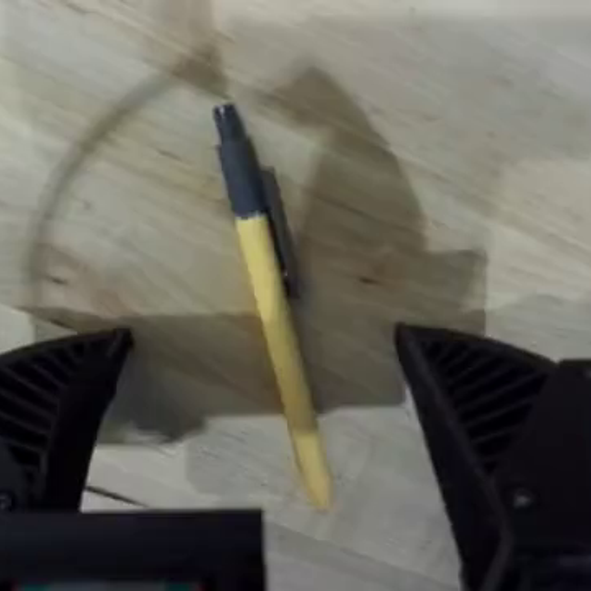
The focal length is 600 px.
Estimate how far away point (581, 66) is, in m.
0.183
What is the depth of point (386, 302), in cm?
20.4
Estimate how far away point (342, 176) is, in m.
0.191
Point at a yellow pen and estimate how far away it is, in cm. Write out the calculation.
Pixel: (273, 312)
Endpoints: (233, 106), (325, 506)
Apparent size = sqrt((325 - 233)^2 + (506 - 106)^2) = 410 px
Physical size ≈ 14.4 cm
Distance = focal length * physical size / apparent size = 600 * 14.4 / 410 = 21.1 cm
